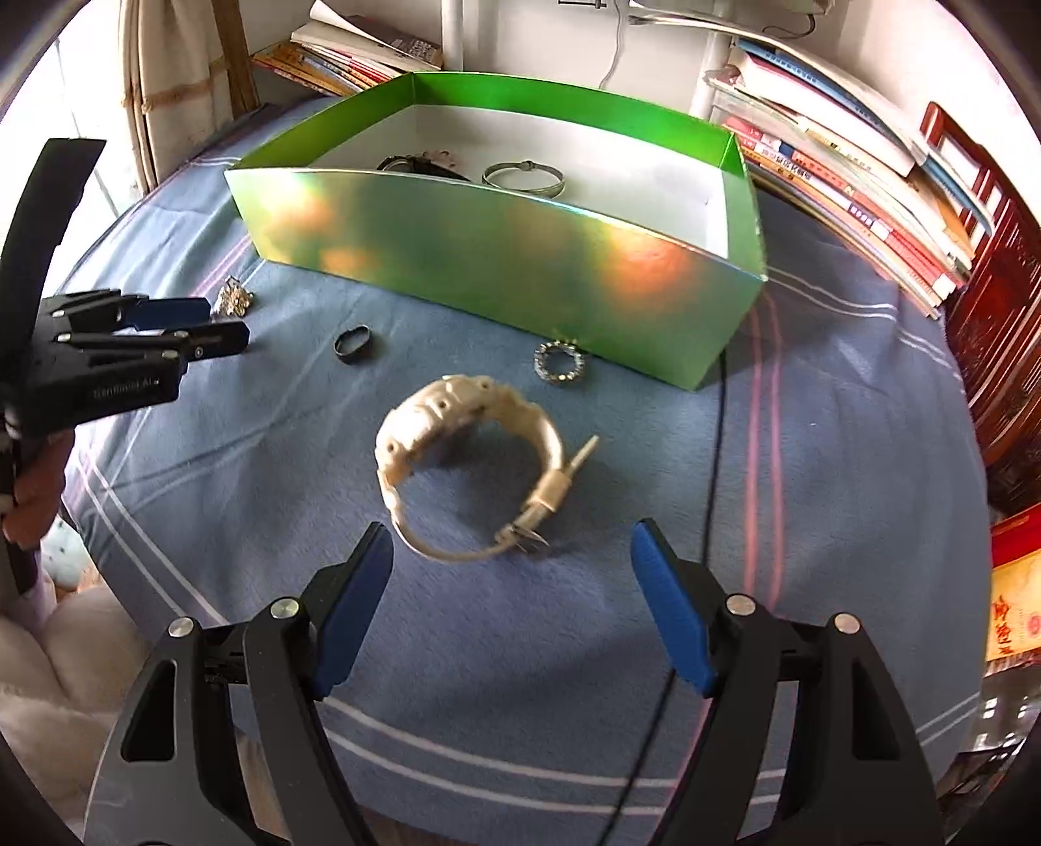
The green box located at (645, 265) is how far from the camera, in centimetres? About 12.9 cm
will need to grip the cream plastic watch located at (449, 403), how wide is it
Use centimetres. About 6.1 cm
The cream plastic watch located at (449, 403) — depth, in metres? About 0.123 m
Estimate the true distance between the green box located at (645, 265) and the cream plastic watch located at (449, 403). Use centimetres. About 8.3 cm
